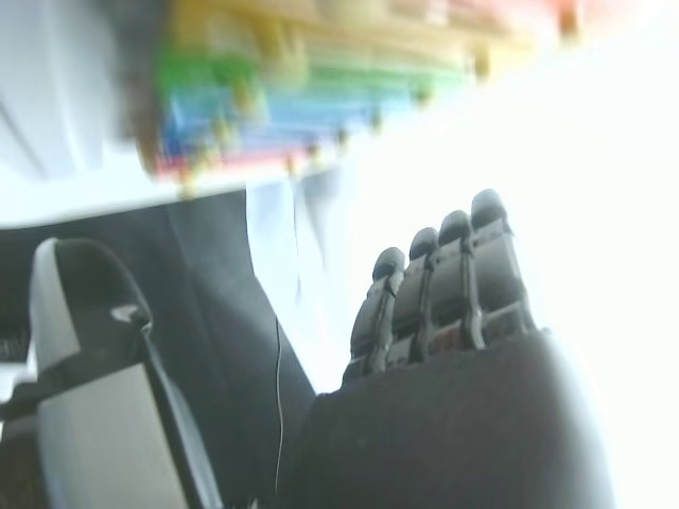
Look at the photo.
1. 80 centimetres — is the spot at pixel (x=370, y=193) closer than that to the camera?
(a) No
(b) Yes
(b)
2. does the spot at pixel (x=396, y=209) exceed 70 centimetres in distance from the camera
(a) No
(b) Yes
(a)
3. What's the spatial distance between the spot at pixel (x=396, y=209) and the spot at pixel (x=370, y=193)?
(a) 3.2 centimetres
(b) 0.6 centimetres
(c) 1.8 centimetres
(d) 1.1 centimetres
(a)
